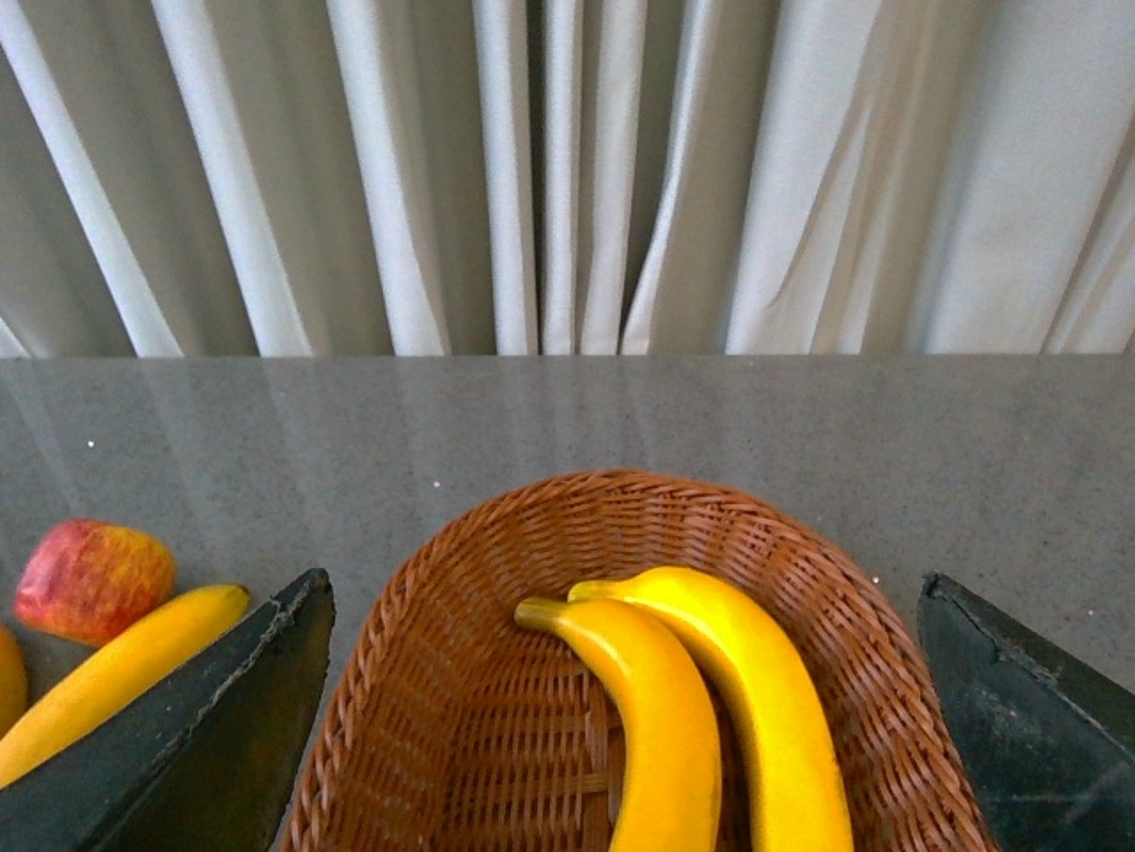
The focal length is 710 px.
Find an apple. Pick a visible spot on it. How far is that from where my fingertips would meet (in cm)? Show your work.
Where the fingertips would meet: pixel (623, 593), depth ≈ 10.0 cm
Apple: pixel (96, 575), depth ≈ 35.6 cm
Forward = object depth - fingertip depth = 35.6 - 10.0 = 25.6 cm
Right of the fingertips ≈ -24.8 cm
Down from the fingertips ≈ 5.0 cm
Distance = √(forward² + right² + down²) = √(25.6² + (-24.8)² + 5.0²) = 36.0 cm
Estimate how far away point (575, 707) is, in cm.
33.5
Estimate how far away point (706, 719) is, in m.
0.281
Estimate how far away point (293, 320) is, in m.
0.643
